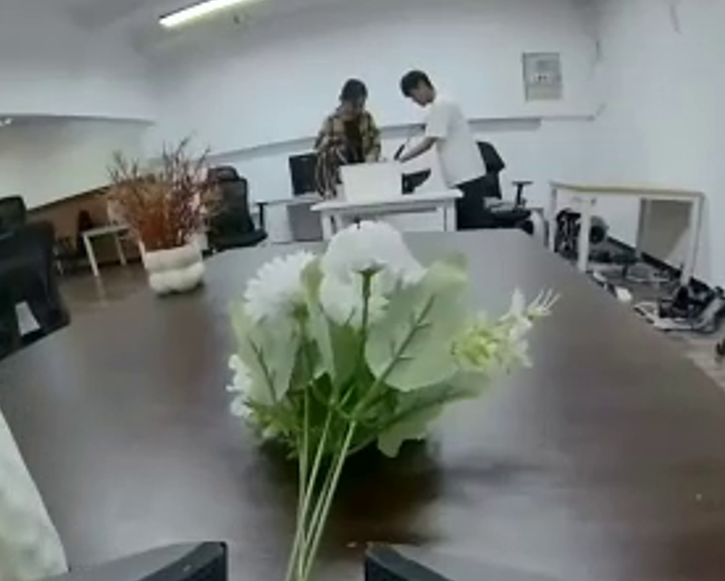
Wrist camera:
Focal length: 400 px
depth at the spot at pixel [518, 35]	420.0 cm
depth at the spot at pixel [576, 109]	436.9 cm
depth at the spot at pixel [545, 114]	443.4 cm
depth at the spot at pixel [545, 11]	407.6 cm
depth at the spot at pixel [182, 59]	461.6 cm
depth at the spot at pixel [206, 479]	20.7 cm
